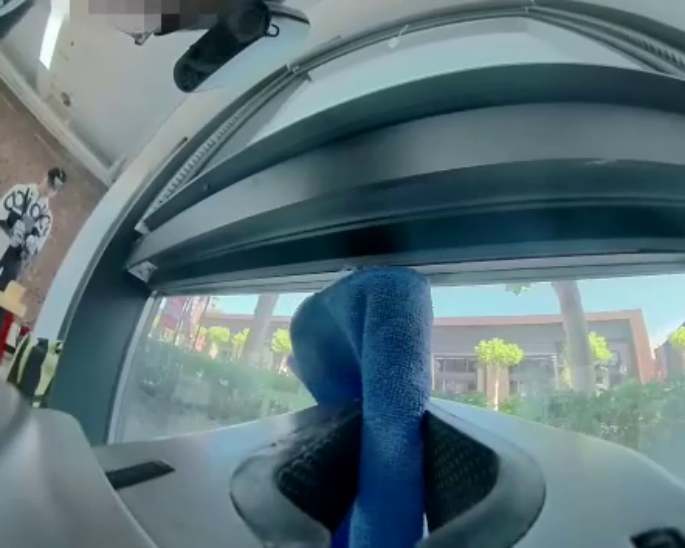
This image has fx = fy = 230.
real distance the point at <361, 279> to the blue cloth at <378, 437>	2.7 inches
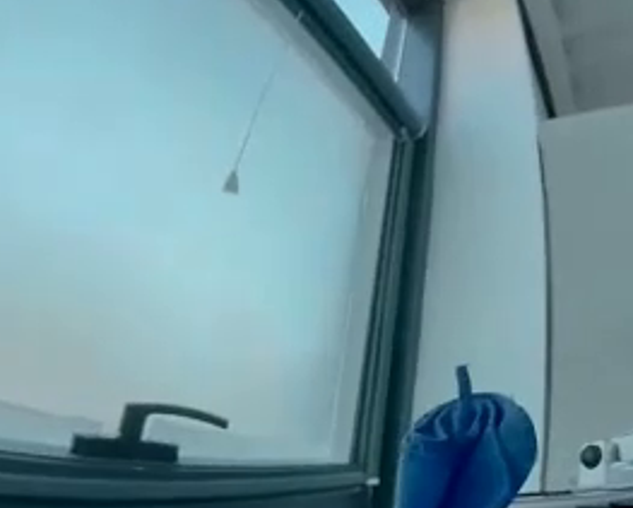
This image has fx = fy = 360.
real distance the point at <340, 225> to the blue cloth at <468, 453>	22.9 inches
